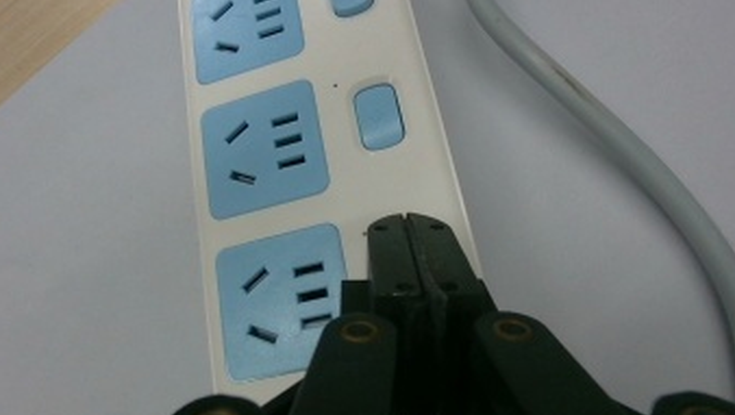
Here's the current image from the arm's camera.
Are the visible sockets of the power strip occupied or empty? They are empty.
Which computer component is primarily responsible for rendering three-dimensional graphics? The graphics processing unit (GPU)
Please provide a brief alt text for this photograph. A dark gripper is positioned over a white power strip with light blue sockets and switches.
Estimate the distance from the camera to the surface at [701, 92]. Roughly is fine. about 14 centimetres
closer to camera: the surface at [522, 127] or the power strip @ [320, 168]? the power strip @ [320, 168]
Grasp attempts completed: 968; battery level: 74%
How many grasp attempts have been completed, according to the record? 968 grasp attempts
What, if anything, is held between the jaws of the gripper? The gripper is not holding anything.
